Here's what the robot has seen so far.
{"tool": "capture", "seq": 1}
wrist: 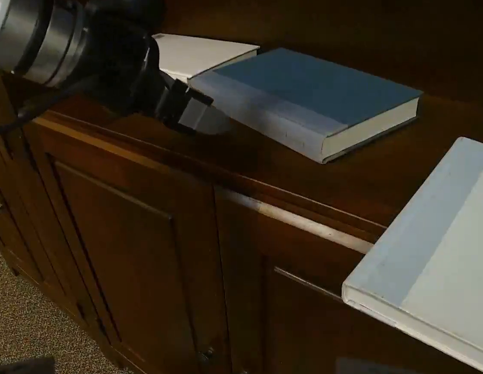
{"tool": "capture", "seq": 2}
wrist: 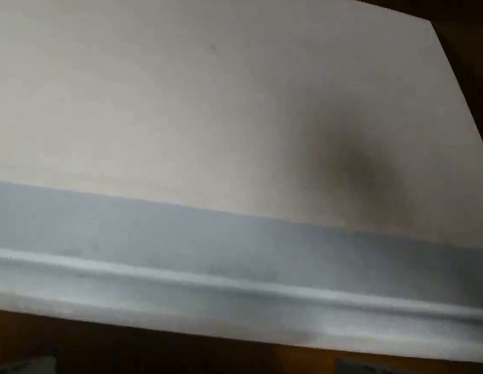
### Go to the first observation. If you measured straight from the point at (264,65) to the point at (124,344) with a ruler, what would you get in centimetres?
68.7 cm.

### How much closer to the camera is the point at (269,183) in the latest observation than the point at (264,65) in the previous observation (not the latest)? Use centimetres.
44.1 cm.

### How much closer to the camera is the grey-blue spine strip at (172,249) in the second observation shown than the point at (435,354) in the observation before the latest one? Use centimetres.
22.4 cm.

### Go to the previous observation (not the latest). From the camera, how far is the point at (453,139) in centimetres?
45.9 cm.

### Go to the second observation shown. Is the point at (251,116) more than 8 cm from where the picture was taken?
Yep.

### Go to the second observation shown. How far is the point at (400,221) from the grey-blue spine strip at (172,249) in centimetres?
8.4 cm.

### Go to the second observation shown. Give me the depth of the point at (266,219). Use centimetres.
13.9 cm.

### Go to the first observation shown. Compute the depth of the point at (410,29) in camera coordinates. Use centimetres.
53.4 cm.

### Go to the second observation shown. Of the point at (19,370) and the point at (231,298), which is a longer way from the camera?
The point at (231,298).

